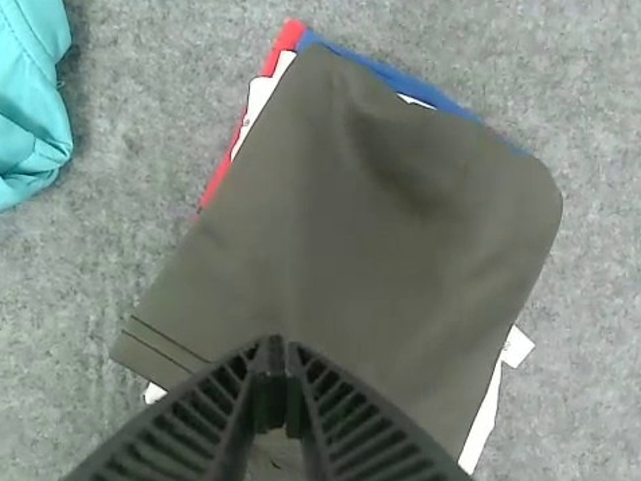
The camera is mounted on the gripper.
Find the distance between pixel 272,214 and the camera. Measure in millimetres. 259 millimeters
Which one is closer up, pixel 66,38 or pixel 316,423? Pixel 316,423
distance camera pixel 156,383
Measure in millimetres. 247 millimeters
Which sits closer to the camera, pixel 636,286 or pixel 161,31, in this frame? Pixel 161,31
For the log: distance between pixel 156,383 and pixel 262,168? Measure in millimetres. 100 millimeters
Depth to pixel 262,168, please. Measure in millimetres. 261 millimeters
